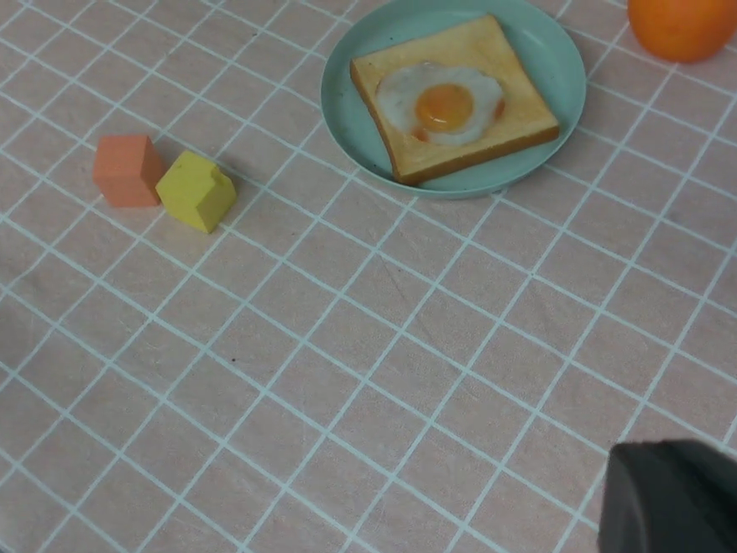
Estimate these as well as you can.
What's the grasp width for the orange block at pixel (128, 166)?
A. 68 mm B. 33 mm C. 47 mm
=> C.
